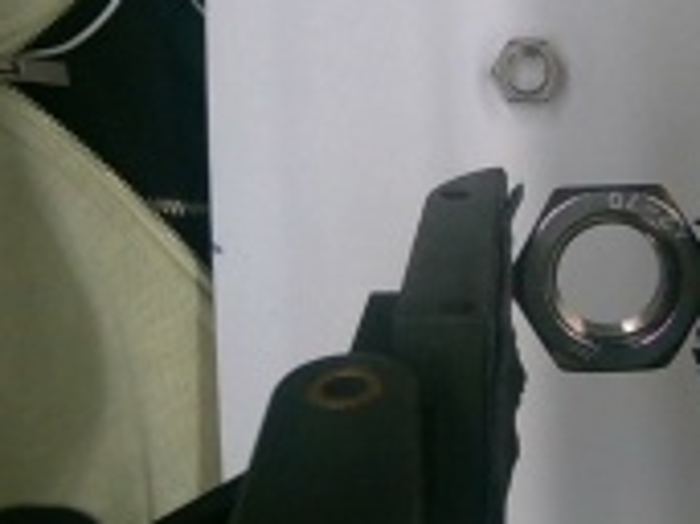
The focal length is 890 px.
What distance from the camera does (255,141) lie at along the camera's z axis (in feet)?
0.98

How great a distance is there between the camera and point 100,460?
14.03 inches

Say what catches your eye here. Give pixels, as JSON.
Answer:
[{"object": "hex nut", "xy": [607, 280]}]

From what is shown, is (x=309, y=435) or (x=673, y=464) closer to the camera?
(x=309, y=435)

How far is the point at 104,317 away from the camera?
337 millimetres

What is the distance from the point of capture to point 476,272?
0.268ft

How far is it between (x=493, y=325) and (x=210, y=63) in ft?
0.79

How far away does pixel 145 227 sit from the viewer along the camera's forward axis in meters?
0.32

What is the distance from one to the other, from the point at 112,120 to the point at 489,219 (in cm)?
26.3

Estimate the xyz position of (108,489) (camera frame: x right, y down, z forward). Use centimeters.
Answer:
(-8.6, 8.3, 36.0)

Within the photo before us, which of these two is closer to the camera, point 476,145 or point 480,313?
point 480,313

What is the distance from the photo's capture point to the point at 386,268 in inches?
11.71

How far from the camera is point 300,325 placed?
0.995 feet

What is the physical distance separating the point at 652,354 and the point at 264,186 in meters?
0.22

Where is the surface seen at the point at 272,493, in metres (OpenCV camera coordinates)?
(-0.005, 0.015, 0.062)

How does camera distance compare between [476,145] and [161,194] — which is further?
[161,194]

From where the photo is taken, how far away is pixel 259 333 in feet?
1.00

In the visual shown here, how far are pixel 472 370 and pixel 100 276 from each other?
27.3cm
